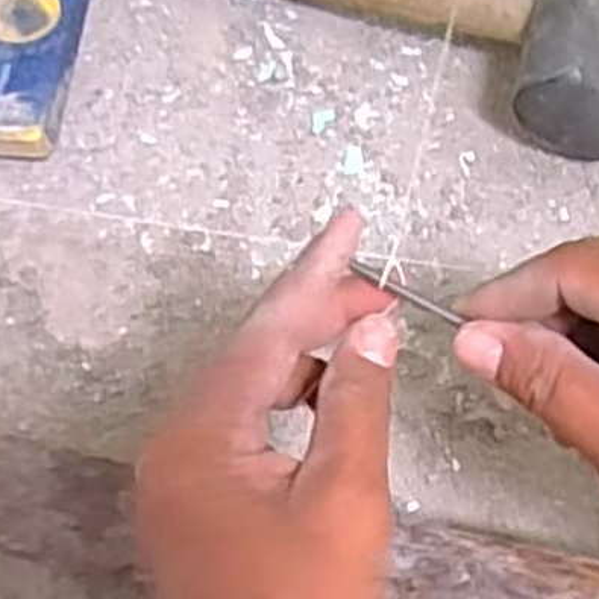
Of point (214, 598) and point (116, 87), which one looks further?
point (116, 87)

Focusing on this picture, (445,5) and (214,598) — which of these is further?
(445,5)

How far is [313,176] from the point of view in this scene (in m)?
0.51

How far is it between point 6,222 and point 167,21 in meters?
0.14

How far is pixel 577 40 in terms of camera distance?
0.45 meters

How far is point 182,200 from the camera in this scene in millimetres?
514

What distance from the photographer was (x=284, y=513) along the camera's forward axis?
303mm

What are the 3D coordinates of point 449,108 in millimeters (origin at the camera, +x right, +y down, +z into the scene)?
(77, -98, 519)

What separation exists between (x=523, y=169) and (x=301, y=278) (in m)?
0.22

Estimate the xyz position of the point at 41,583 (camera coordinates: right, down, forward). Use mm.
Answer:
(-105, 116, 450)

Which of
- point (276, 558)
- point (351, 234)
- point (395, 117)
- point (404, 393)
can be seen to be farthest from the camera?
point (395, 117)

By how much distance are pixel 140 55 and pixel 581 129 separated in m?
0.24

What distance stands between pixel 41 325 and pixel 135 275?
0.05 meters

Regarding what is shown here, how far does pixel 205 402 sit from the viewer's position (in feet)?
1.02

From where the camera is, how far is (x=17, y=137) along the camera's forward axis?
50.4cm

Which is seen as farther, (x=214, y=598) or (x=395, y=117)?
(x=395, y=117)

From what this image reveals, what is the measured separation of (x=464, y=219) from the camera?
0.49 metres

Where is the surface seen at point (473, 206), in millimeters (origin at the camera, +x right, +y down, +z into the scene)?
(85, -45, 498)

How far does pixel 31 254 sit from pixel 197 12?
158 mm

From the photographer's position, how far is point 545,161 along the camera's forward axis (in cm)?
50.4

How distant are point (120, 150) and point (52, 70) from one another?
0.05 meters

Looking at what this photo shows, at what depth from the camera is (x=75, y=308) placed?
0.50 meters

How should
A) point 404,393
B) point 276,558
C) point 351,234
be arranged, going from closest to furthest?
point 276,558 < point 351,234 < point 404,393
